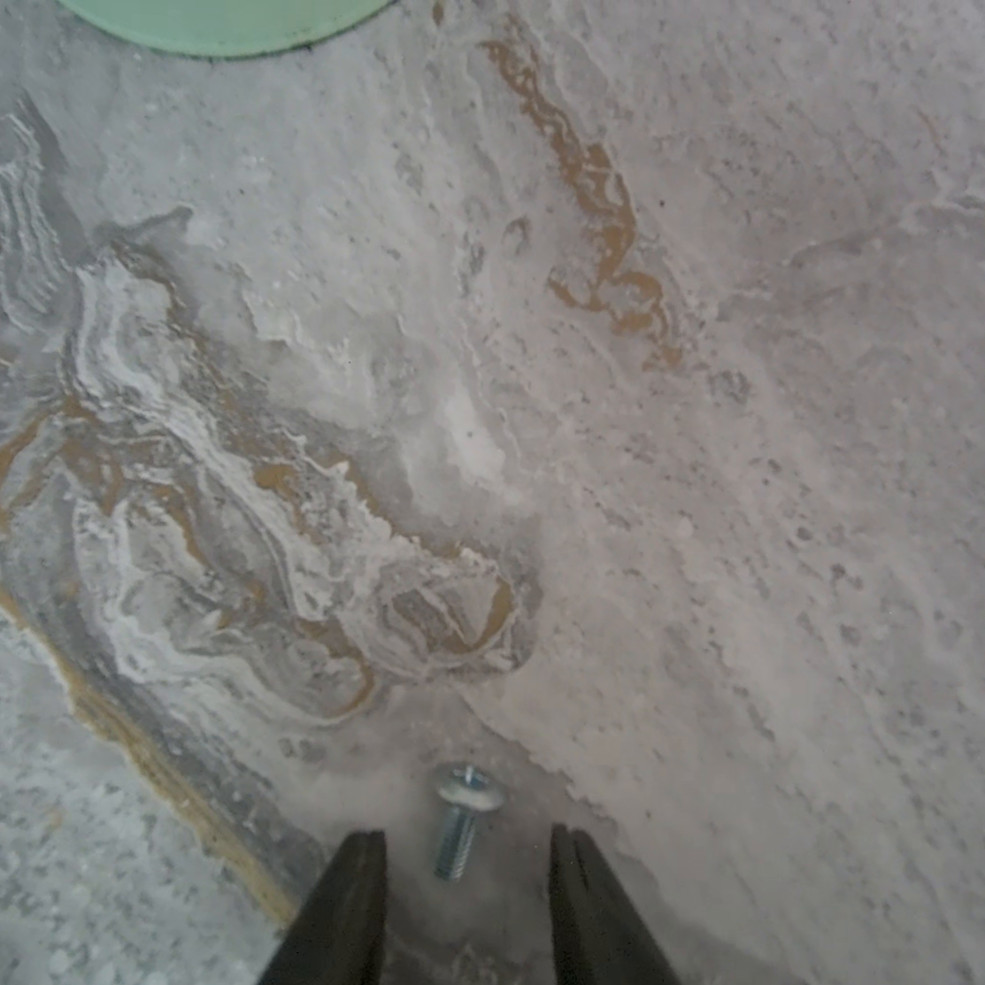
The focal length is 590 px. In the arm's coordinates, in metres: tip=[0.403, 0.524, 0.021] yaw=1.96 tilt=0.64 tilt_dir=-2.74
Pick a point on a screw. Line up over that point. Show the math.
Screw: at (469, 790)
Where the gripper would land: (477, 854)
Error right in the image ≈ -0.002 m
Error up in the image ≈ 0.009 m
Image right, in the arm's axes = (cos(yaw), sin(yaw)) = (cos(1.96), sin(1.96)) = (-0.379, 0.925)
Image up, in the arm's axes = (-sin(yaw), cos(yaw)) = (-0.925, -0.379)
Move = error right × image right + error up × image up = -0.002 × (-0.379, 0.925) + 0.009 × (-0.925, -0.379) = (-0.008, -0.005) m
New position = tip + move = (0.403, 0.524) + (-0.008, -0.005) = (0.395, 0.519) m
Length of the move = √((-0.008)² + (-0.005)²) = 0.009 m
Already lined up (within 0.02 m)? 0.009 < 0.02, so yes
